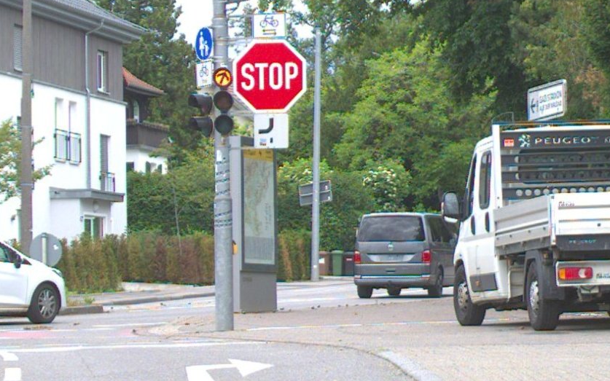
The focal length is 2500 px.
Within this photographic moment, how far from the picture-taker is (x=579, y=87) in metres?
35.1

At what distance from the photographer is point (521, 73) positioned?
41404 mm

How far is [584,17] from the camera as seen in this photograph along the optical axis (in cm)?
3725

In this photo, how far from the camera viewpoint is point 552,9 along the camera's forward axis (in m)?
36.3

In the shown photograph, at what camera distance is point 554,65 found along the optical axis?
1419 inches

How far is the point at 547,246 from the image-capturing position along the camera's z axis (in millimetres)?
25486

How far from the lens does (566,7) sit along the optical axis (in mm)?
36238

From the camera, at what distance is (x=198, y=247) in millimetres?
78485
